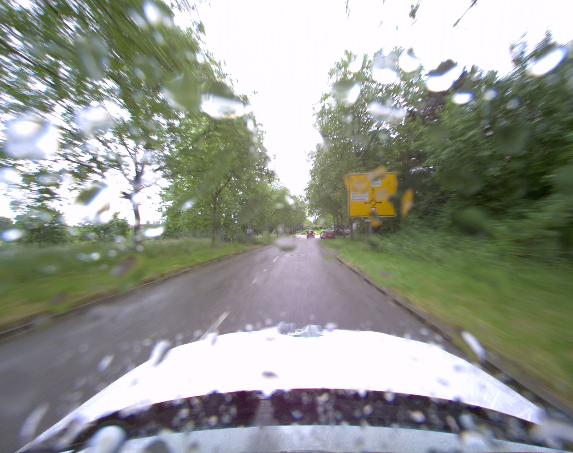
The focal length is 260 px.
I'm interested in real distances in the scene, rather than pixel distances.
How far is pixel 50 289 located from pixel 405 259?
35.9 feet

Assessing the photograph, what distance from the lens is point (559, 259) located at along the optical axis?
623 centimetres

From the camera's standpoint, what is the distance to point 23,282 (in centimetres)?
790

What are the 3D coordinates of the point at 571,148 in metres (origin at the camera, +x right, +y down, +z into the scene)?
(11.42, -3.10, 9.90)

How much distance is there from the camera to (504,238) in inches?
294

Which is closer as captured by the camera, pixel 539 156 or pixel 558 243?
pixel 558 243

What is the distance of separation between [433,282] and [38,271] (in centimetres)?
1158

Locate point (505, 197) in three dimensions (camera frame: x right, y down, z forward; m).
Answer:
(8.83, -1.15, 10.06)

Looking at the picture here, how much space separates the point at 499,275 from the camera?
646 centimetres

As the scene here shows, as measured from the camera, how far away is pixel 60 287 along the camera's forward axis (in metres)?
6.97

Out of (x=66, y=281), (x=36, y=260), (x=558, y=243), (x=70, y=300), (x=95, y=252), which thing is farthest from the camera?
(x=95, y=252)

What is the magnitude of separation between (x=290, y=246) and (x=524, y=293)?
22.7 metres

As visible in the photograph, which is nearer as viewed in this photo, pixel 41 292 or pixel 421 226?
pixel 41 292

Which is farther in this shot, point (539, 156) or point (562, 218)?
point (539, 156)

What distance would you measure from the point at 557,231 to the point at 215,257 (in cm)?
1432

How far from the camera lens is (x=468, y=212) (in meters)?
11.0

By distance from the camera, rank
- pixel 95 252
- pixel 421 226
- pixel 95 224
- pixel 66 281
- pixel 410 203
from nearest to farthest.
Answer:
pixel 66 281
pixel 95 252
pixel 421 226
pixel 410 203
pixel 95 224

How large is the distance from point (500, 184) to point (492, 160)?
1412 millimetres

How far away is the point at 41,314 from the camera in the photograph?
5135 mm

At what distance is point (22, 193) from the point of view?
1798 centimetres

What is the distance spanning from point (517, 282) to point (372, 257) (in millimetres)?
6963

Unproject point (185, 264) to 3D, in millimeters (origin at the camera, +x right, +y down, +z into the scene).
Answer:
(-4467, 1665, 11842)

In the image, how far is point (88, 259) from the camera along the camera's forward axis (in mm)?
10949
